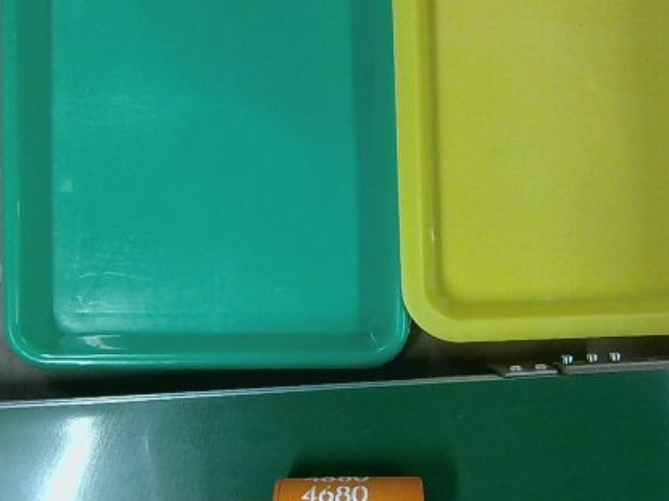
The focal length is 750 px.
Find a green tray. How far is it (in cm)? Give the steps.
Location: (202, 134)
Edge pixels: (2, 145), (393, 141)
Apparent size = √((393 - 2)² + (145 - 141)²) = 391 px
Physical size ≈ 24.6 cm
Distance = focal length × physical size / apparent size = 750 × 24.6 / 391 = 47.2 cm
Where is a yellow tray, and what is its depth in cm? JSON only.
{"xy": [603, 74], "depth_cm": 50.0}
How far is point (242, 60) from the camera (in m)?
0.488
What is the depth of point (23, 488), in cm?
42.5
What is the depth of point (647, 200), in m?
0.505
